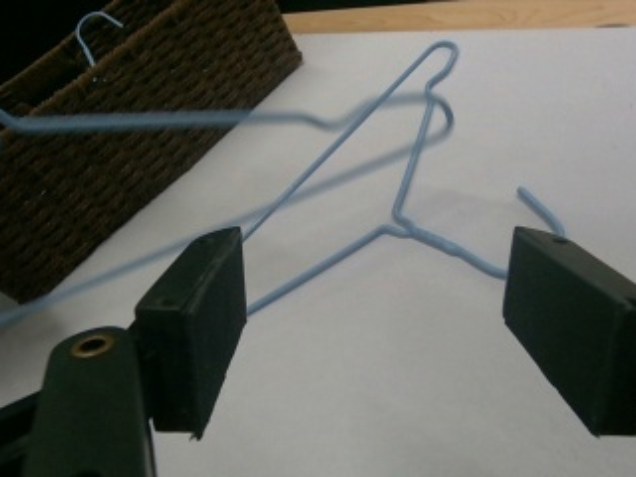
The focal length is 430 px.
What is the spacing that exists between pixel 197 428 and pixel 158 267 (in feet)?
0.98

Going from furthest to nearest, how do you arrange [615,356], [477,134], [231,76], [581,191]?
1. [231,76]
2. [477,134]
3. [581,191]
4. [615,356]

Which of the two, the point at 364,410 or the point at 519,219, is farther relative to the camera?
the point at 519,219

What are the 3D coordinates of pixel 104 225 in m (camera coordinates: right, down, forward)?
(-0.197, -0.012, 0.407)

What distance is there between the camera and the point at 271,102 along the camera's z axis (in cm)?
45.7

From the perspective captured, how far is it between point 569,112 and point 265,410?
26.3 centimetres

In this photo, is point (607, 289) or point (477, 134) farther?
point (477, 134)

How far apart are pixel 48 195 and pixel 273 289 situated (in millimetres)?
227

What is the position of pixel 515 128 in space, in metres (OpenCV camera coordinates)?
(0.134, -0.075, 0.286)

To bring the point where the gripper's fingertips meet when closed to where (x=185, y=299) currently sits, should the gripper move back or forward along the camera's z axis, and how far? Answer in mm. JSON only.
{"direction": "back", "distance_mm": 39}

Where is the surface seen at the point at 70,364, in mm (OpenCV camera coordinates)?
(-36, 18, 64)

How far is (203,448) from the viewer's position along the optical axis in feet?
0.76

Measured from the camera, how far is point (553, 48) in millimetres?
324

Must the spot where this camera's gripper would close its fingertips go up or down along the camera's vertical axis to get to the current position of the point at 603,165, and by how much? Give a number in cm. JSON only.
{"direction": "up", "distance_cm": 4.8}

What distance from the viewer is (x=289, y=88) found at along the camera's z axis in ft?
1.52

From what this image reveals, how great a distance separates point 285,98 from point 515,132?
24.8 centimetres

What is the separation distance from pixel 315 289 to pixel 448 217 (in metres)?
0.09

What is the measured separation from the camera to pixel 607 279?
74mm

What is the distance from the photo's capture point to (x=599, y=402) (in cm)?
7.1

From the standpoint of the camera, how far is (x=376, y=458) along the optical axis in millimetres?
191

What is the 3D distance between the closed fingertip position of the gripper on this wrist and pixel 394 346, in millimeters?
123

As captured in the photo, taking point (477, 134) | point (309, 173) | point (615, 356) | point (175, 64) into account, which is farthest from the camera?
point (175, 64)

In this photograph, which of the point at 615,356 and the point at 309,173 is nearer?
the point at 615,356

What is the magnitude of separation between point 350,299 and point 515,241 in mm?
158

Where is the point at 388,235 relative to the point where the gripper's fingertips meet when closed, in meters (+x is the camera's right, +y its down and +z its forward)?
(0.031, -0.008, 0.160)

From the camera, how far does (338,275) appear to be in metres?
0.27

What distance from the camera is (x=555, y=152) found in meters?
0.26
